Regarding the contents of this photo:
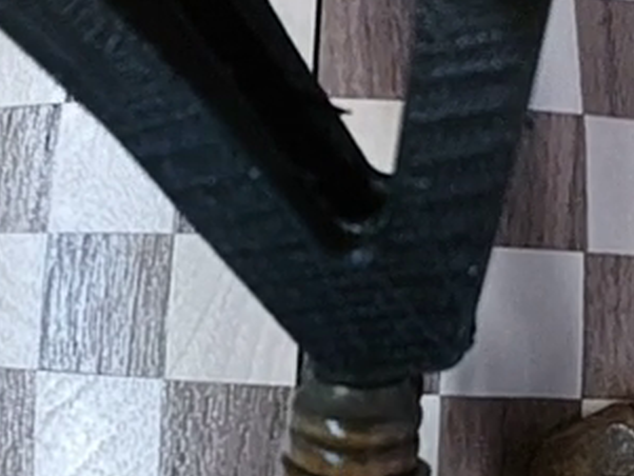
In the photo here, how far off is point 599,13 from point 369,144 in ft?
0.208

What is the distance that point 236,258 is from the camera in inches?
2.57

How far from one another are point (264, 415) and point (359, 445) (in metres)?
0.070

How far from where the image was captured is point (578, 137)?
0.147 meters

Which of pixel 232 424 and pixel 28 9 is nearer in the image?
pixel 28 9

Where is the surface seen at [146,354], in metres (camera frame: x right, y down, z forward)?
(-0.036, 0.024, 0.145)

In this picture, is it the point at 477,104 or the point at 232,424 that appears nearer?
the point at 477,104

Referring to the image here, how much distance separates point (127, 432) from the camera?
0.142m

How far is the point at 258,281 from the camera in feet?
0.217

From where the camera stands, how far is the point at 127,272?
0.148m

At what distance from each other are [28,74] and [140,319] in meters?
0.066

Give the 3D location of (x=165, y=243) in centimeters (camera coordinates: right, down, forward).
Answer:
(-3.2, 0.1, 14.9)

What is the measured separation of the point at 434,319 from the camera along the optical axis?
65 millimetres

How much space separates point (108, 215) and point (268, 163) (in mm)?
98

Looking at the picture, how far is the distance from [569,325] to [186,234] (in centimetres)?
8.2

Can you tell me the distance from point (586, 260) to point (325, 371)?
87 mm

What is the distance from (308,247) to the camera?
63mm

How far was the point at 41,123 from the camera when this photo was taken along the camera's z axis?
0.514 feet

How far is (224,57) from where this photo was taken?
0.249 feet

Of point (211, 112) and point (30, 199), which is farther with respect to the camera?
point (30, 199)

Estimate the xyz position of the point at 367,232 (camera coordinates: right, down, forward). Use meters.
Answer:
(0.004, 0.000, 0.063)
